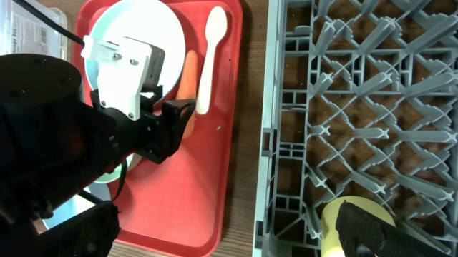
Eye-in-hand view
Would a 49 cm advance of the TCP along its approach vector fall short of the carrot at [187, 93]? No.
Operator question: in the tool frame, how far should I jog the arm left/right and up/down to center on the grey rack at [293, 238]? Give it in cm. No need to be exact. right 9 and down 19
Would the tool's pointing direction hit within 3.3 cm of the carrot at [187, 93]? No.
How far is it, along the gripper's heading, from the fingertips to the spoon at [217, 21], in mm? 303
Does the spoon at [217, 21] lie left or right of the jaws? left
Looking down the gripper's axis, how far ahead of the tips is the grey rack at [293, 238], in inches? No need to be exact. 6
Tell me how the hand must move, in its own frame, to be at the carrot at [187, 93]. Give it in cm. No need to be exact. left 6, down 2 and forward 26
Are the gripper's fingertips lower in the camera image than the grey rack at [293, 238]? No.
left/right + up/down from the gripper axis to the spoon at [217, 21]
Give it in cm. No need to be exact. left 2 and up 7
